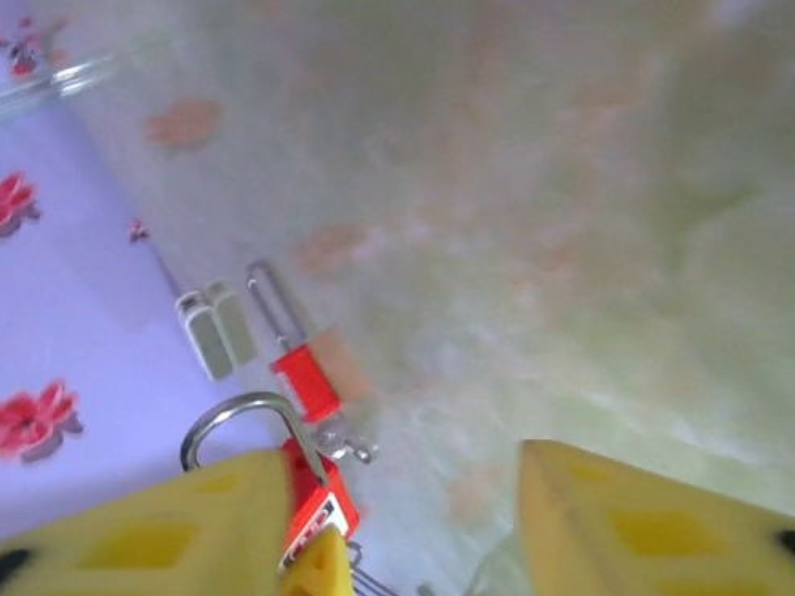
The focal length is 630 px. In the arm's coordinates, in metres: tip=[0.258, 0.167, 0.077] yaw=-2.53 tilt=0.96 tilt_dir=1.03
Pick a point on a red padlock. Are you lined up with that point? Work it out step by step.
Red padlock: at (307, 524)
Where the gripper would land if it went straight down: (676, 256)
Offset right in the picture: about -0.042 m
Offset up in the picture: about -0.104 m
Picture right, in the arm's axes = (cos(yaw), sin(yaw)) = (cos(-2.53), sin(-2.53)) = (-0.819, -0.574)
Picture up, in the arm's axes = (-sin(yaw), cos(yaw)) = (0.574, -0.819)
Move = offset right * picture right + offset up * picture up = -0.042 * (-0.819, -0.574) + (-0.104) * (0.574, -0.819) = (-0.025, 0.109) m
New position = tip + move = (0.258, 0.167) + (-0.025, 0.109) = (0.233, 0.276) m
Length of the move = sqrt((-0.025)^2 + 0.109^2) = 0.112 m
Lined up (within 0.02 m)? 0.112 >= 0.02, so no
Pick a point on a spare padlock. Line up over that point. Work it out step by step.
Spare padlock: at (301, 381)
Where the gripper would land if it went straight down: (676, 256)
Offset right in the picture: about -0.168 m
Offset up in the picture: about -0.238 m
Picture right, in the arm's axes = (cos(yaw), sin(yaw)) = (cos(-2.53), sin(-2.53)) = (-0.819, -0.574)
Picture up, in the arm's axes = (-sin(yaw), cos(yaw)) = (0.574, -0.819)
Move = offset right * picture right + offset up * picture up = -0.168 * (-0.819, -0.574) + (-0.238) * (0.574, -0.819) = (0.001, 0.291) m
New position = tip + move = (0.258, 0.167) + (0.001, 0.291) = (0.259, 0.458) m
Length of the move = sqrt(0.001^2 + 0.291^2) = 0.291 m
Lined up before moving (within 0.02 m)? 0.291 >= 0.02, so no
